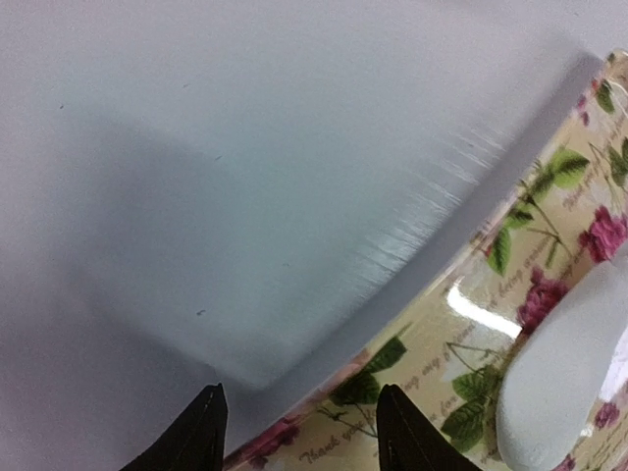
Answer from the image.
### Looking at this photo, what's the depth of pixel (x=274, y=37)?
Its depth is about 4.3 inches.

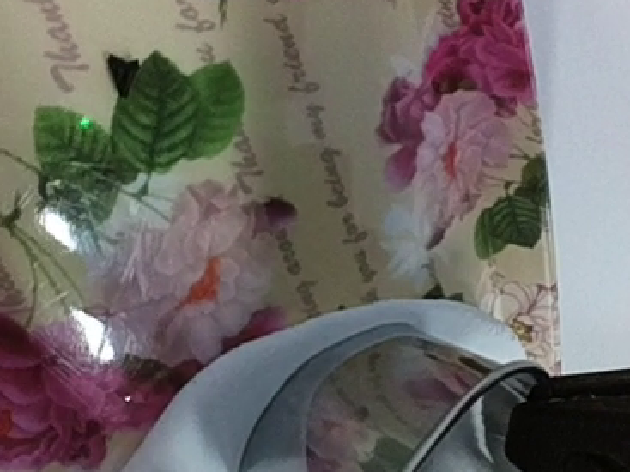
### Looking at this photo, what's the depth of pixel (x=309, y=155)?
Its depth is about 4.1 inches.

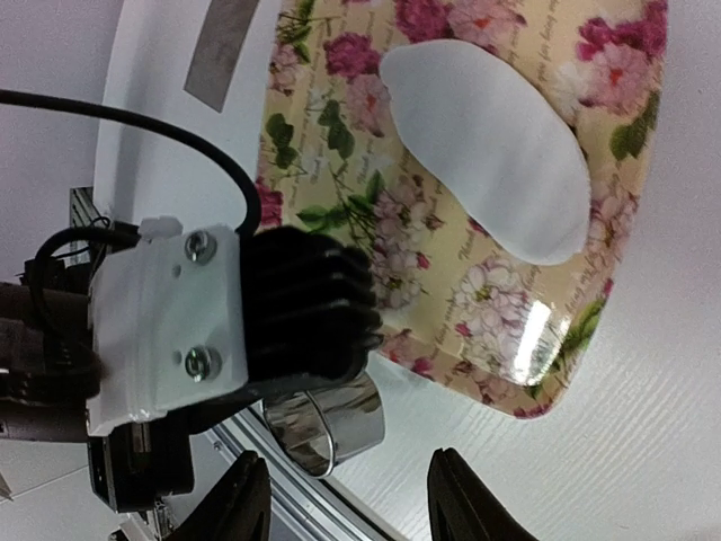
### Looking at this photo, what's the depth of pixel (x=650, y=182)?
Its depth is about 5.0 inches.

